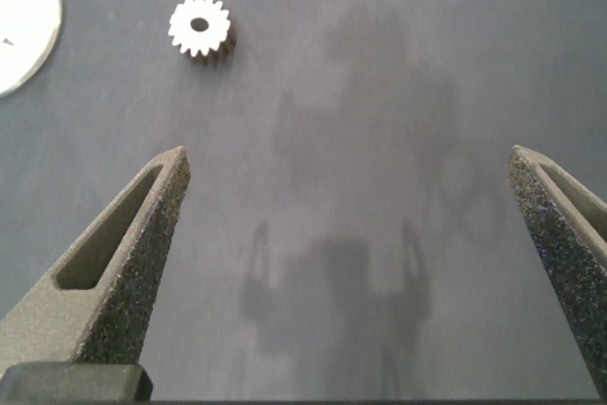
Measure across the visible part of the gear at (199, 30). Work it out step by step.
Real size ≈ 4.2 cm
Edge pixels: (172, 37), (230, 23)
Size in the image = √((230 - 172)² + (37 - 23)²) = 60 px
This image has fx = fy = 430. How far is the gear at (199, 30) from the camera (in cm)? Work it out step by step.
Distance from the camera = focal length · real size / size in the image = 430 · 4.2 / 60 = 30.1 cm
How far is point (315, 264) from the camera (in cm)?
29.9
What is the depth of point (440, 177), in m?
0.30
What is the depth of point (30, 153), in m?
0.32
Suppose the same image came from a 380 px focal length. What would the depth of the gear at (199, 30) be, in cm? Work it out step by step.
Distance from the camera = focal length · real size / size in the image = 380 · 4.2 / 60 = 26.6 cm
